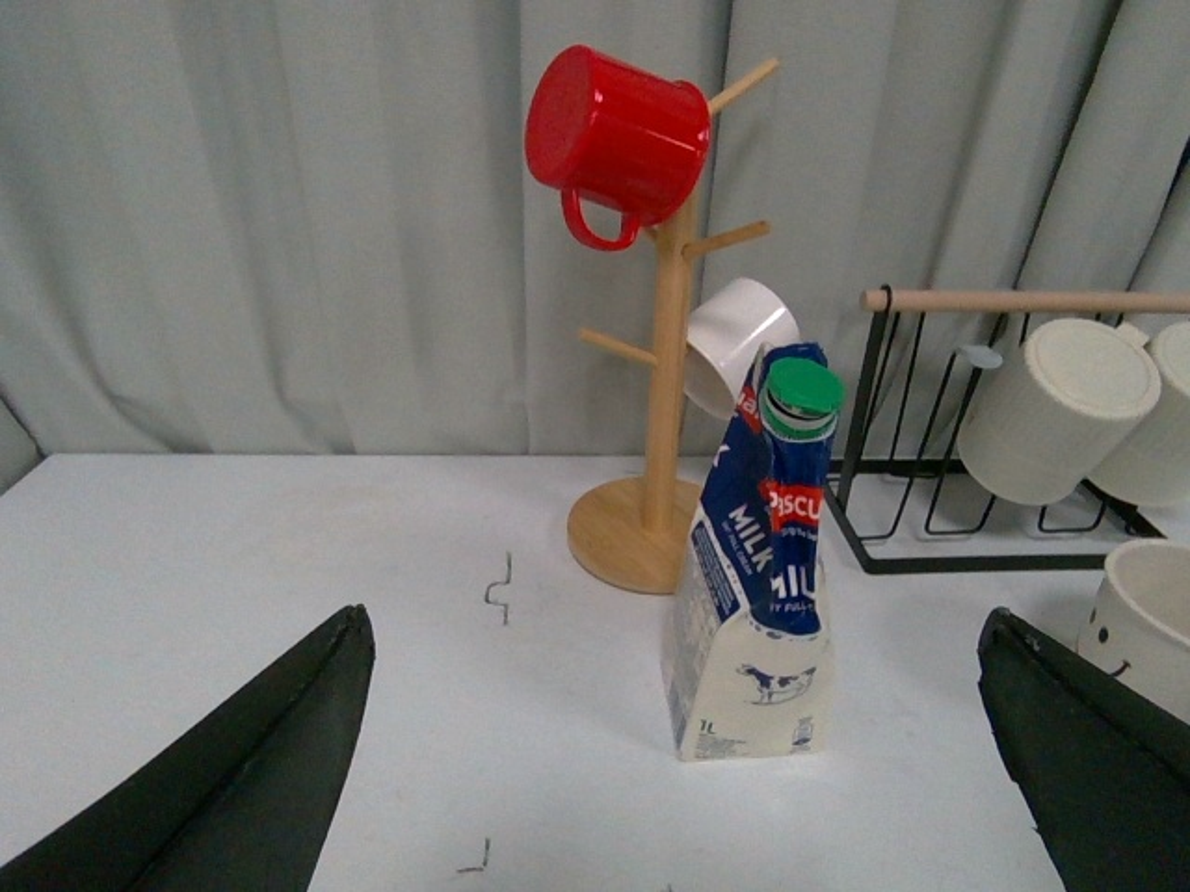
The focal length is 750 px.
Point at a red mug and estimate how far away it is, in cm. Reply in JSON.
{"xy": [618, 134], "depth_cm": 34.6}
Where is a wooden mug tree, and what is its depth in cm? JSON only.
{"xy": [629, 524], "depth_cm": 52.7}
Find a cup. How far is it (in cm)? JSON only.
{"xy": [746, 316], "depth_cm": 46.4}
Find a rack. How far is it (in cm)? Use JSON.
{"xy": [895, 502], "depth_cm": 57.8}
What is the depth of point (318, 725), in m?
0.08
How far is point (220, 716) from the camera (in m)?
0.08
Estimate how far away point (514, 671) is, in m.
0.43
